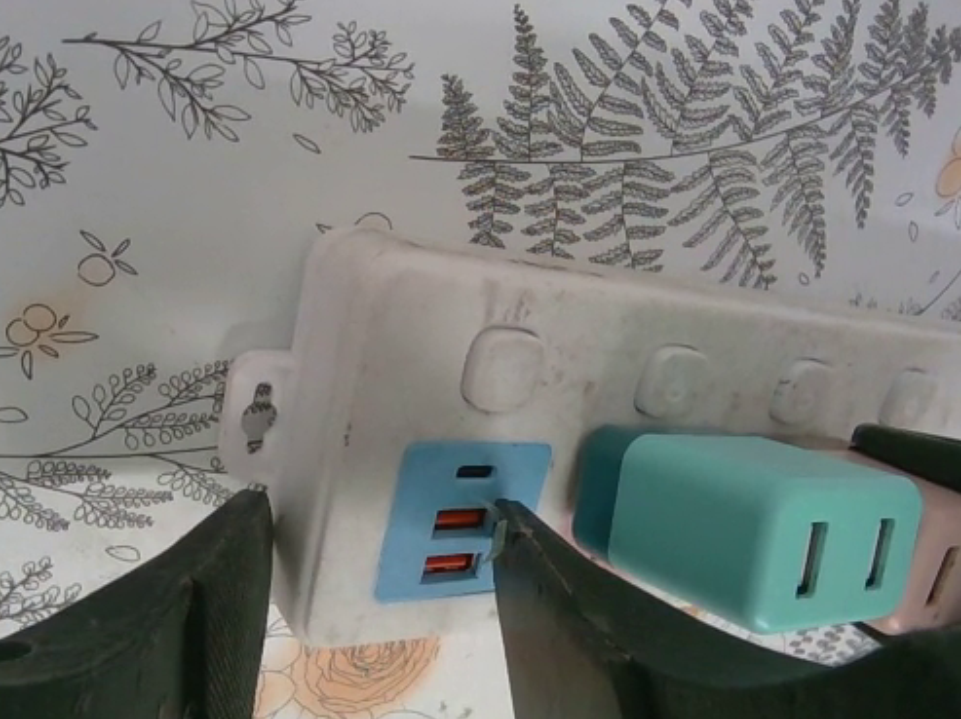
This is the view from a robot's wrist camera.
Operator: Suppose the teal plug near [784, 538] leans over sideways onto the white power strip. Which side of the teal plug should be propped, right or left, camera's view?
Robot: left
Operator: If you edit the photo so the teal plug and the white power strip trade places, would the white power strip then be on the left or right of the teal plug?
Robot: right
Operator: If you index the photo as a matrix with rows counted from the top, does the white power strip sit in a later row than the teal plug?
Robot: no
